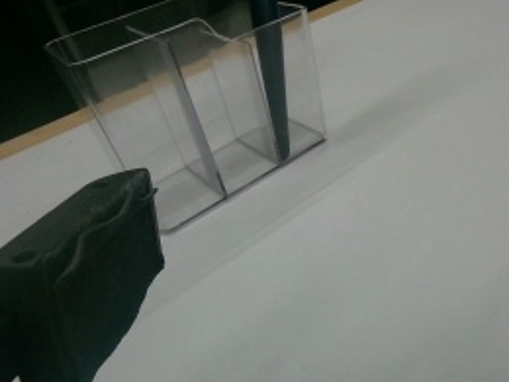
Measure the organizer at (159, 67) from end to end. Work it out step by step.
Real size ≈ 12.4 cm
Edge pixels: (106, 139), (307, 20)
Apparent size = sqrt((307 - 106)^2 + (139 - 20)^2) = 234 px
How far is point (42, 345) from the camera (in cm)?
6.5
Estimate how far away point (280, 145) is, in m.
0.27
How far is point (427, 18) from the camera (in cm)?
45.1
